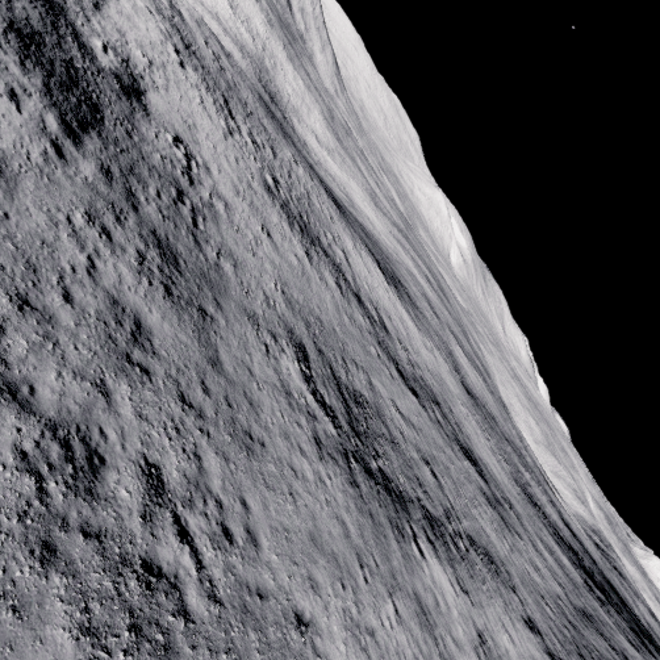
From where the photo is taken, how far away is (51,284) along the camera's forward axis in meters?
9.10

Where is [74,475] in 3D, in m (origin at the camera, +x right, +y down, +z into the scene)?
(-4.55, 2.59, 7.14)

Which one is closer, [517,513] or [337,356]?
[337,356]

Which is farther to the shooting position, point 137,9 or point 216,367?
point 137,9

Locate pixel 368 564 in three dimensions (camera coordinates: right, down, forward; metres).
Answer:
(1.18, 7.33, 12.95)

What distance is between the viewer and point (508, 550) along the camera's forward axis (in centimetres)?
2730

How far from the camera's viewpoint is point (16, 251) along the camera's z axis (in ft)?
28.8

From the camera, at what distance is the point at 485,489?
32.2 meters

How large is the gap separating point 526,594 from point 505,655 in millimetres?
8315

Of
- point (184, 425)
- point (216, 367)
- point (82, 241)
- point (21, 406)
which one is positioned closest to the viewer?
point (21, 406)

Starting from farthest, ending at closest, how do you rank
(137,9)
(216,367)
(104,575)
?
(137,9)
(216,367)
(104,575)

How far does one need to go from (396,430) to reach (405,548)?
25.4ft

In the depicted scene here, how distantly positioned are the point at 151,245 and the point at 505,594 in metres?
23.5

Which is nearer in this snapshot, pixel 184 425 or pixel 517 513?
pixel 184 425

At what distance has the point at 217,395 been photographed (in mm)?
11826

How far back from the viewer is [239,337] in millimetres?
14813

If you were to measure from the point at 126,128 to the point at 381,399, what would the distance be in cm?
1773

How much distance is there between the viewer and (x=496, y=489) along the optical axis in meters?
35.4

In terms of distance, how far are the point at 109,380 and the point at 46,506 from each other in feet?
10.1

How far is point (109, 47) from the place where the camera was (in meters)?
18.4

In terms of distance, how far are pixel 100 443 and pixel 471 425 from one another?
4105cm

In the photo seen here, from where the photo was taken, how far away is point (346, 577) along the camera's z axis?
1166 centimetres

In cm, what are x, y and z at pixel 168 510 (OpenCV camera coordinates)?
(-330, 370, 828)
